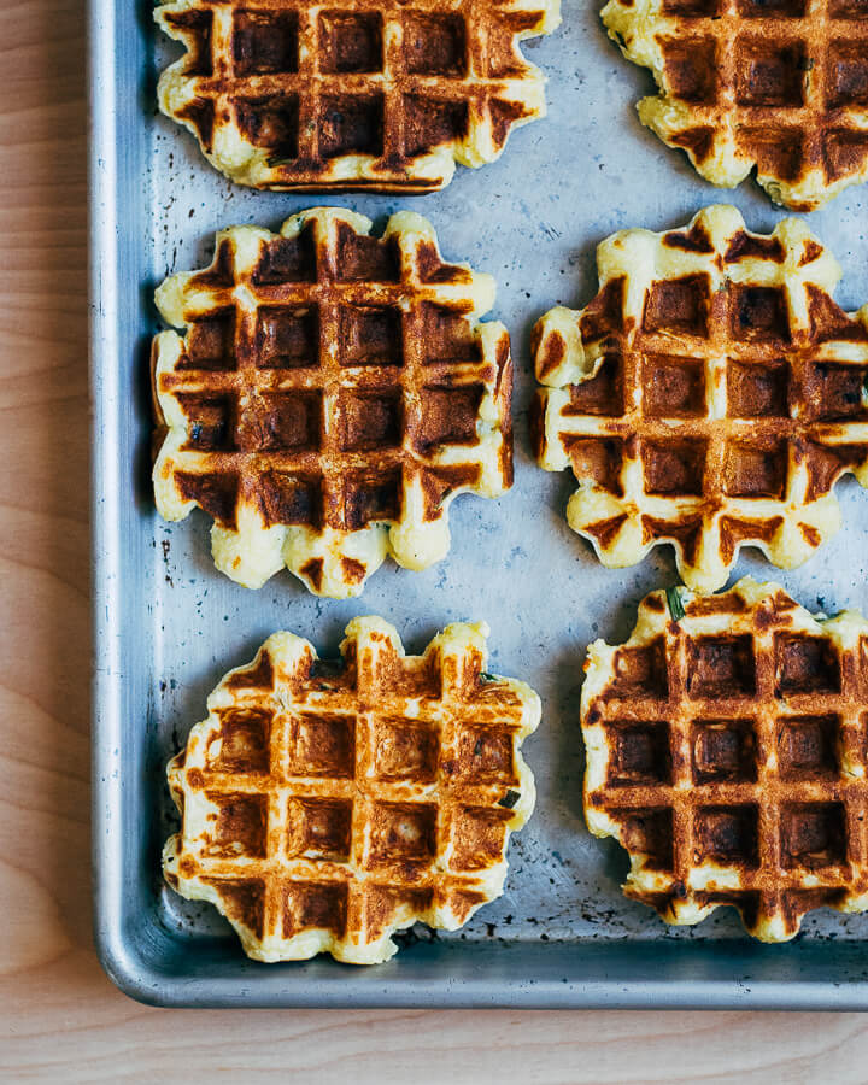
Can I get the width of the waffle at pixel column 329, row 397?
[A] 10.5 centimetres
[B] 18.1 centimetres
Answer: A
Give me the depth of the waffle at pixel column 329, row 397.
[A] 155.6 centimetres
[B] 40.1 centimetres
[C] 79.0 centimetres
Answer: B
